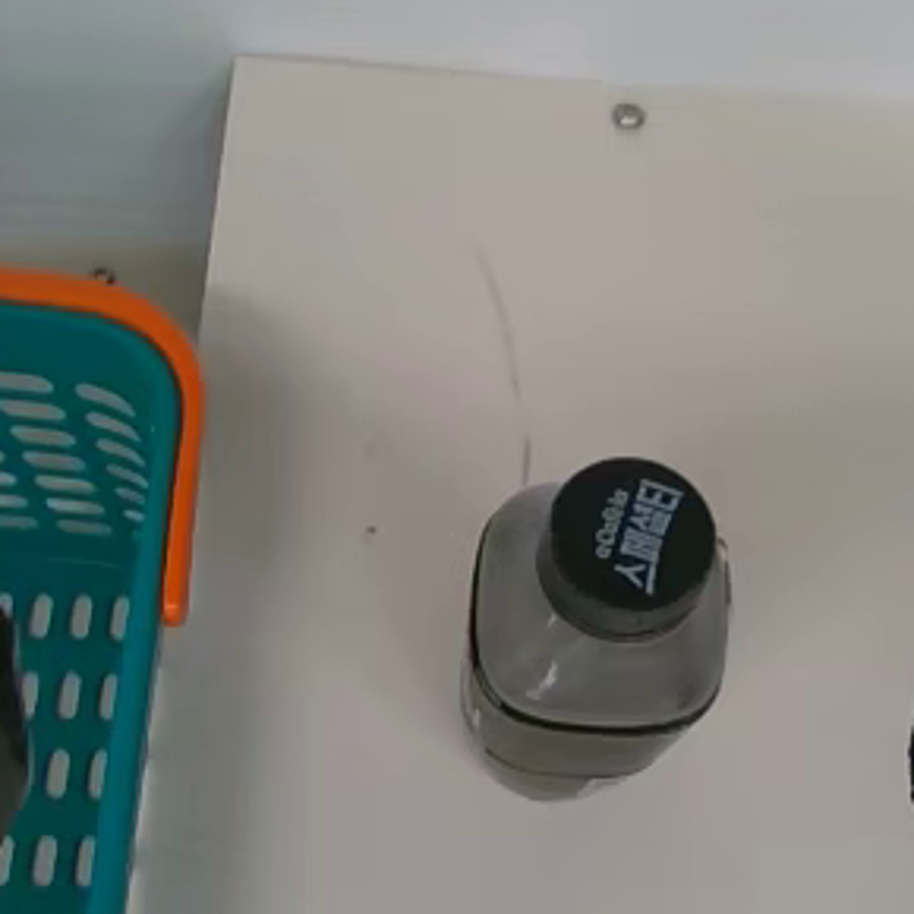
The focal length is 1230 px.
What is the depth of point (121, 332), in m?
0.416
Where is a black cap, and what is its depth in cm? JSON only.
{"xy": [625, 549], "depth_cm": 27.6}
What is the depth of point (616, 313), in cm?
49.5
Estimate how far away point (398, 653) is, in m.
0.431
